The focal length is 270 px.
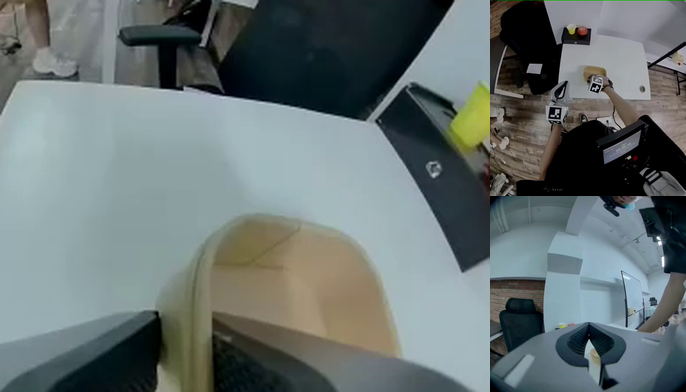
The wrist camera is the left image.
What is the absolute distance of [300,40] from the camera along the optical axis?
0.69m

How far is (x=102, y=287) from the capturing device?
13.4 centimetres

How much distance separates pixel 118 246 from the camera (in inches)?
5.93

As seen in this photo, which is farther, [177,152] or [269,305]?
[177,152]

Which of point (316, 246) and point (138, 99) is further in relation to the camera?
point (138, 99)

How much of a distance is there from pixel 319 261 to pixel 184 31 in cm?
74.2

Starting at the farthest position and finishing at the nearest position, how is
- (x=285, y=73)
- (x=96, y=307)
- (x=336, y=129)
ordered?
(x=285, y=73), (x=336, y=129), (x=96, y=307)

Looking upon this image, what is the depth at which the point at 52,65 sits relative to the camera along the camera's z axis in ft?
4.05

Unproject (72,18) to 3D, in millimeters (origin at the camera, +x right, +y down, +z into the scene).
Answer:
(-1401, -1546, 1699)

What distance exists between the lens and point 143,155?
0.20 m

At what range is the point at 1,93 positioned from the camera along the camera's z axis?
998mm

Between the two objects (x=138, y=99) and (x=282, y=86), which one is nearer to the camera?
(x=138, y=99)

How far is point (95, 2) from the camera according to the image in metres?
2.01

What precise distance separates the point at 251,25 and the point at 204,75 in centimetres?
110.3

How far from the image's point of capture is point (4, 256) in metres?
0.11

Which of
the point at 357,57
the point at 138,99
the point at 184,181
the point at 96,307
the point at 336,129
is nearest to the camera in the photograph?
the point at 96,307

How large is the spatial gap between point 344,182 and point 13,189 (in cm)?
29.1

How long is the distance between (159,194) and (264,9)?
78.7cm

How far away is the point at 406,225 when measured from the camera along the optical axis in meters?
0.28

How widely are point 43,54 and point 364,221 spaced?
1.80 m

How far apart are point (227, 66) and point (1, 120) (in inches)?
31.65

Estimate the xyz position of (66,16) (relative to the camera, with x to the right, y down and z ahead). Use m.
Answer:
(-1.460, -1.579, 1.693)

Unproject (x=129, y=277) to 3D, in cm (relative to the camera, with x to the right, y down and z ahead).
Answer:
(-6.6, 4.9, 14.4)
